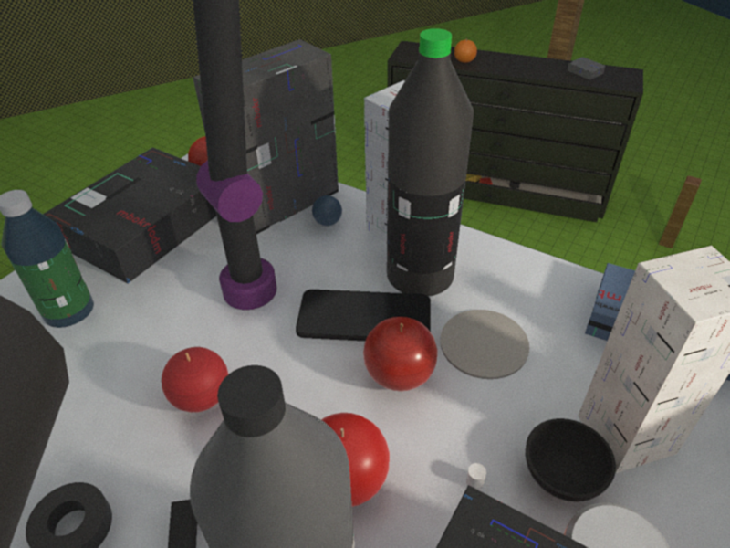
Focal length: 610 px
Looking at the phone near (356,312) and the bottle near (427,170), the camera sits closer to the bottle.
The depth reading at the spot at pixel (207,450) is 317mm.
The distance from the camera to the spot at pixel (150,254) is 798mm.
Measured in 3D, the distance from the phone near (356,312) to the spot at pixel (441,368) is 124mm.
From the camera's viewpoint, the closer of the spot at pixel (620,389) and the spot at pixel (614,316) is the spot at pixel (620,389).
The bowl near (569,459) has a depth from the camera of 590mm.
